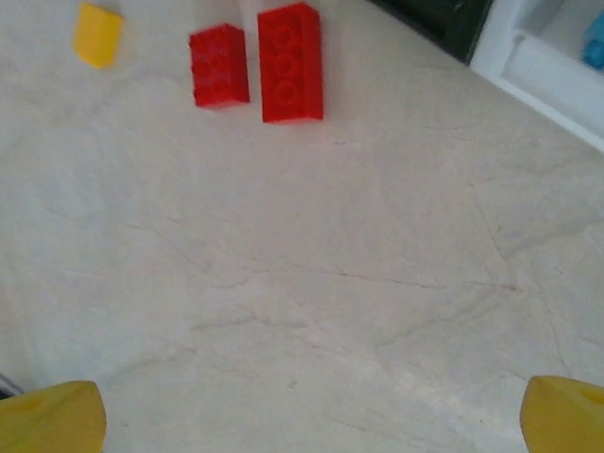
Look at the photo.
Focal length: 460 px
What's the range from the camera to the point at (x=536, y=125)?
The depth is 22.2 centimeters.
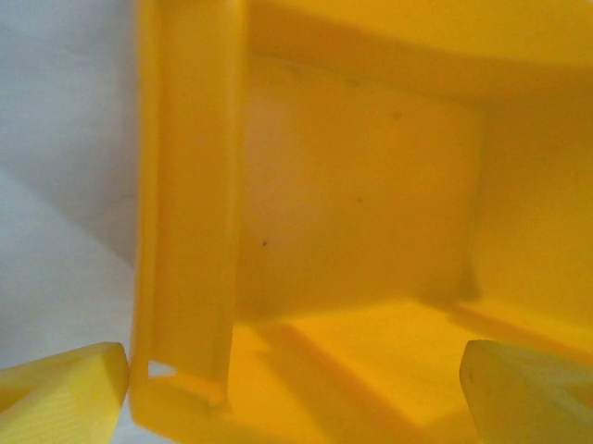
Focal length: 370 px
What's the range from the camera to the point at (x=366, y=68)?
The depth is 14.9 centimeters.
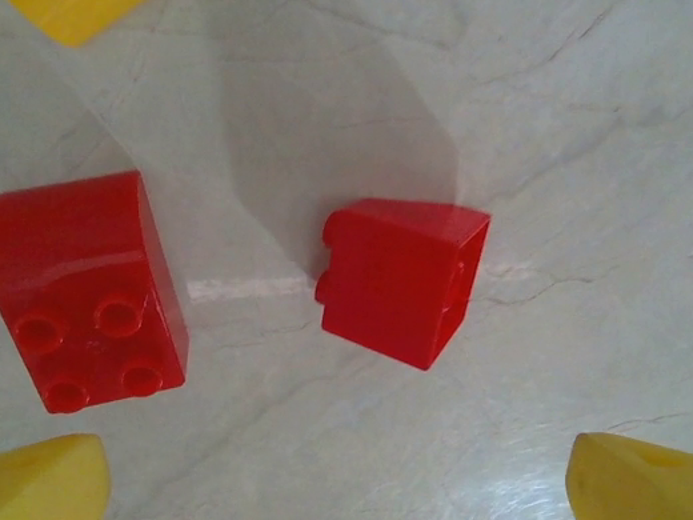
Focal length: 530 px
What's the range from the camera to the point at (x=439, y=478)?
The depth is 18.0 centimeters.
